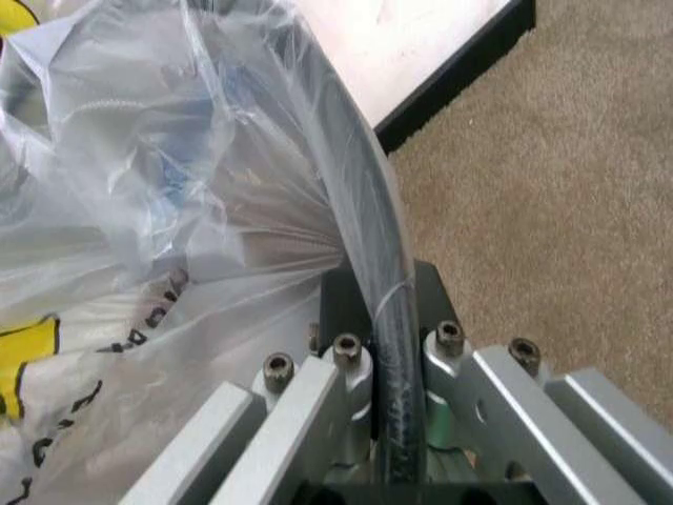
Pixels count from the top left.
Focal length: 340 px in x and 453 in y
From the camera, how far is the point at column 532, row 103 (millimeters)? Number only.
436
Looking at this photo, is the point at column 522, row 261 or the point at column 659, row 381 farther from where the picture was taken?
point at column 522, row 261
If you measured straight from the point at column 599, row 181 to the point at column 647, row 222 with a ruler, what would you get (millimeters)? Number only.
54
